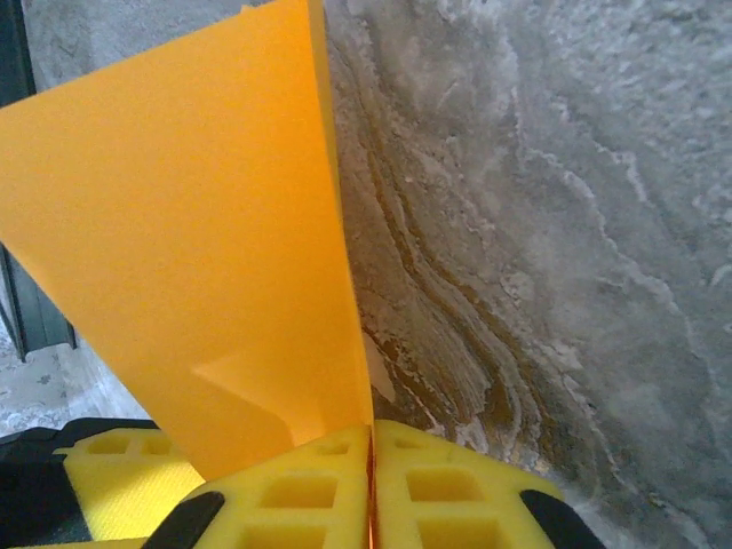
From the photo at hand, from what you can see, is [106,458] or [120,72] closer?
[120,72]

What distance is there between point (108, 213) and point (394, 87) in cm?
6.5

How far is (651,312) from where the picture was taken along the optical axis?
2.82 inches

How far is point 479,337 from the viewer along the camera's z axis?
9.6cm

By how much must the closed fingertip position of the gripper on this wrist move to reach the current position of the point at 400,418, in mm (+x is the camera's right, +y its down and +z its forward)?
(8, 3, 26)

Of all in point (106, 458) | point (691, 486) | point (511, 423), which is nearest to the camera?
point (691, 486)

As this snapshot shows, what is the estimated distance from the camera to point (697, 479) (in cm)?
7.2

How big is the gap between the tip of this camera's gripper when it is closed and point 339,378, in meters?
0.020

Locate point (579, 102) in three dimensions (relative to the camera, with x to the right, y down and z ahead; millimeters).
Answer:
(35, -28, 73)

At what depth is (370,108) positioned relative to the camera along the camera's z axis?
106mm

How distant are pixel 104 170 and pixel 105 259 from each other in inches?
0.68

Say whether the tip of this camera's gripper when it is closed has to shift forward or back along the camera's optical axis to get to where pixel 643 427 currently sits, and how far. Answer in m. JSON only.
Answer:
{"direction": "back", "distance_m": 0.018}

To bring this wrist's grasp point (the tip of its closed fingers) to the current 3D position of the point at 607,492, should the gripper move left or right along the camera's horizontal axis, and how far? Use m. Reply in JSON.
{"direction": "right", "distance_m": 0.044}

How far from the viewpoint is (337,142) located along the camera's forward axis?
115mm

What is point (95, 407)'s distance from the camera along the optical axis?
1.412ft

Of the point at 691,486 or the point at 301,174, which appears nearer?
the point at 691,486

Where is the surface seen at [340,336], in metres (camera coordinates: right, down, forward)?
(-0.006, 0.014, 0.105)

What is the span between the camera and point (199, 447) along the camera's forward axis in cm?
10.8

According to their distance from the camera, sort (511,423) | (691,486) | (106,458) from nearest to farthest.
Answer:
(691,486), (511,423), (106,458)

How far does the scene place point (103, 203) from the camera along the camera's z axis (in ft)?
0.283

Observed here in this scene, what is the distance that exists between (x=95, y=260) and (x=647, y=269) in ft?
0.329

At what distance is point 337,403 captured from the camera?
0.361 ft

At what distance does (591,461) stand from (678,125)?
6.0 cm

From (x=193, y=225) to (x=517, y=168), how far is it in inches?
2.55

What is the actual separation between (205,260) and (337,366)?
0.039m

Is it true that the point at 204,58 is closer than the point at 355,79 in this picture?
Yes

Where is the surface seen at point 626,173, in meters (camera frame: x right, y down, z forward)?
(0.041, -0.016, 0.070)
